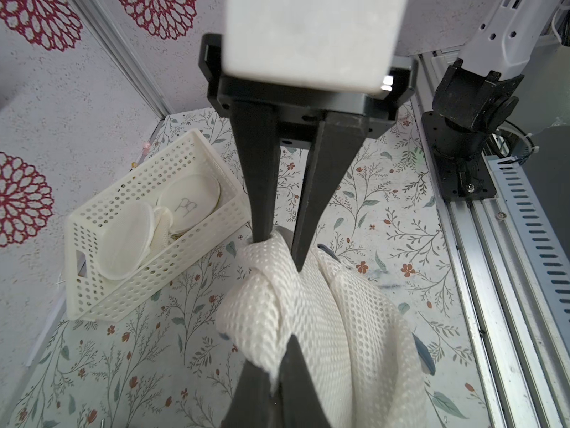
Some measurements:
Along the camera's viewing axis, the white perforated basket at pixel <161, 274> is 42.7 cm out.
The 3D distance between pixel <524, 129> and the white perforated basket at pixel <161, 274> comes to 69.6 cm.
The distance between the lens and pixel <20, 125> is 46.4 cm.
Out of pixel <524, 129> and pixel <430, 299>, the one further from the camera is pixel <524, 129>.
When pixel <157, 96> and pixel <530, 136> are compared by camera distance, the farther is pixel <157, 96>.
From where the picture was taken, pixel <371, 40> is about 5.6 cm away.
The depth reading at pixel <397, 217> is 41.0 cm.
